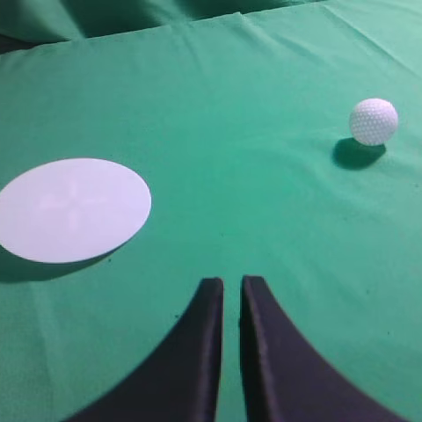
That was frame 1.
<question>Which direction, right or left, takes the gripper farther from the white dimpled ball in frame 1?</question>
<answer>left</answer>
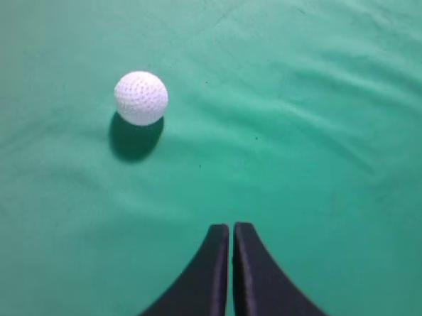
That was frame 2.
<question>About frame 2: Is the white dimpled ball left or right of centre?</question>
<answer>left</answer>
